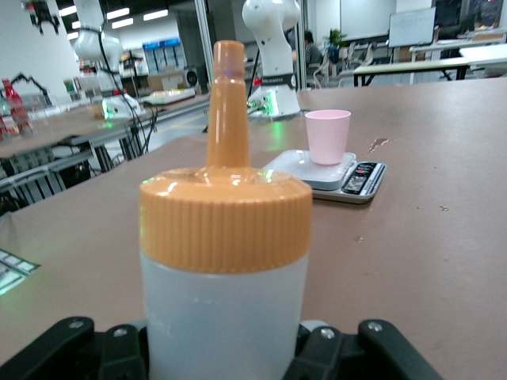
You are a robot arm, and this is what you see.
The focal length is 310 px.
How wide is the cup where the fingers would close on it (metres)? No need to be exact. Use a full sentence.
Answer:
To grasp the cup, the gripper must open about 0.07 metres.
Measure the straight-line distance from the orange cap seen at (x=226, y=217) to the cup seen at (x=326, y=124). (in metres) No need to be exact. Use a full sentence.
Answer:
In the real scene, the orange cap seen at (x=226, y=217) and the cup seen at (x=326, y=124) are separated by 0.46 metres, point to point.
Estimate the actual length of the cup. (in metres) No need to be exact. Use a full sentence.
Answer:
Taking its longest dimension, the cup measures about 0.10 metres.
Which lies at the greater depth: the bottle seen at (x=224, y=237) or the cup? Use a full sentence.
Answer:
Seen from the camera, of the bottle seen at (x=224, y=237) and the cup the further one is the cup.
